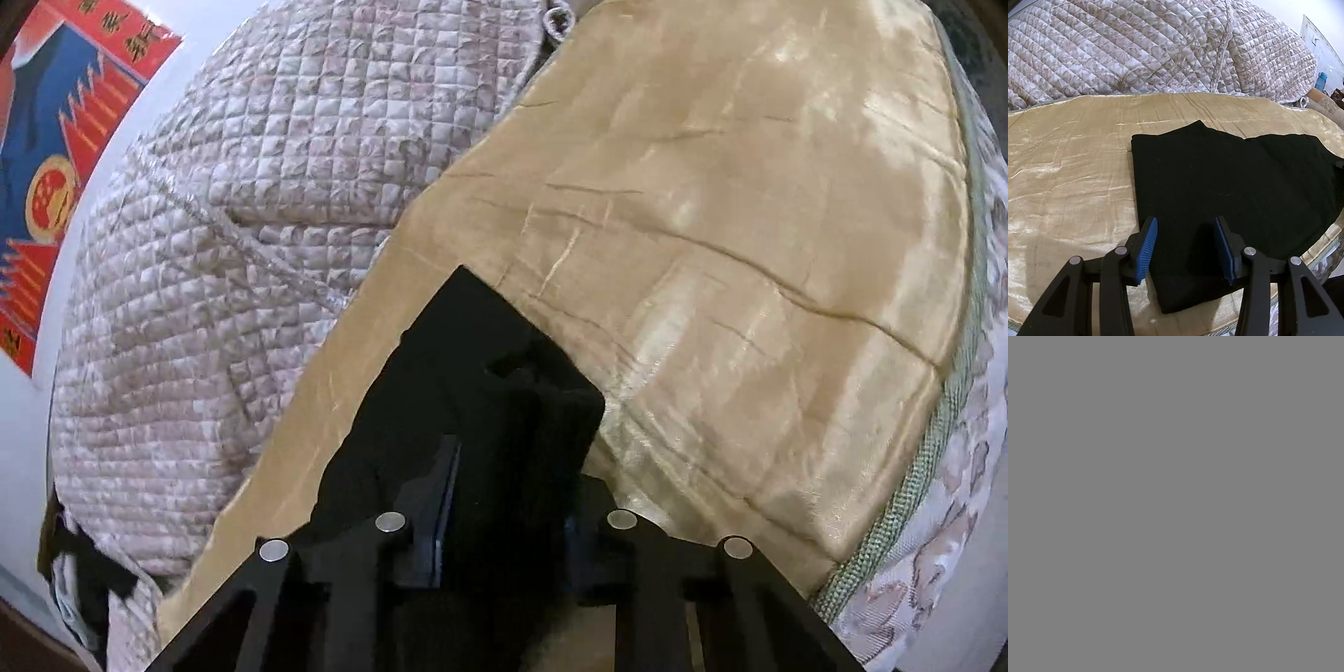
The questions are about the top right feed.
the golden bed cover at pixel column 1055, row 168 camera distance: 0.16 meters
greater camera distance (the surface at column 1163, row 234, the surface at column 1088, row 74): the surface at column 1088, row 74
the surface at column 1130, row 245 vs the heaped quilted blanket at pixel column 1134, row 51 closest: the surface at column 1130, row 245
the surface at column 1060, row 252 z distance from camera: 0.09 meters
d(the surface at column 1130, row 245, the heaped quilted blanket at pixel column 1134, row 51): 0.46 meters
